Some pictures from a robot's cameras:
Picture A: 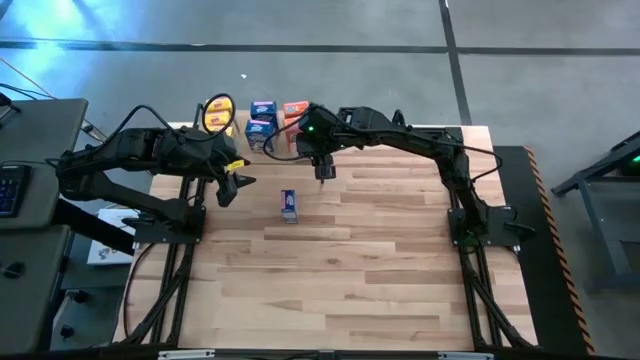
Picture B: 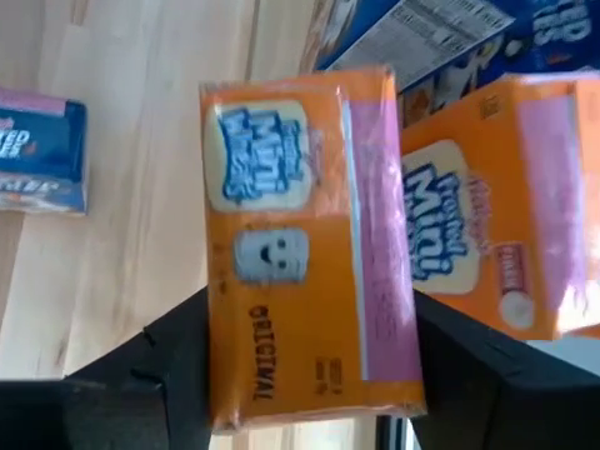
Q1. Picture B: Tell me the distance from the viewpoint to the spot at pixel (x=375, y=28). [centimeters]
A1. ~16.0 cm

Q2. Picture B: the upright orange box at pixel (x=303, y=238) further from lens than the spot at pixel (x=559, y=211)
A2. No

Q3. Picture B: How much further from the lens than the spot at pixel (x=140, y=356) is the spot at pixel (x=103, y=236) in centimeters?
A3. ~23.8 cm

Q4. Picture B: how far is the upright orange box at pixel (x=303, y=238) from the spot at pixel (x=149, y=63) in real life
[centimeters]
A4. ~31.8 cm

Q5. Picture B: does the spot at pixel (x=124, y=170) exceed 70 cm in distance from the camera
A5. No

